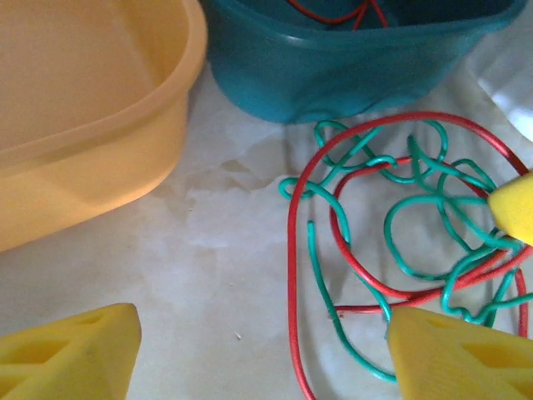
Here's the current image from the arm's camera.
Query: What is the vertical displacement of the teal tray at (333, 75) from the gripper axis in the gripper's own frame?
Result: 2.3 inches up
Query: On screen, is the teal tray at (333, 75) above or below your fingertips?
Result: above
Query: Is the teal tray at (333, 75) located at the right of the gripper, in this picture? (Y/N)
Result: Y
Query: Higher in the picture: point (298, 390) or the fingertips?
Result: the fingertips
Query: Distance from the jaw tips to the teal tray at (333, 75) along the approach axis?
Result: roughly 3.2 inches
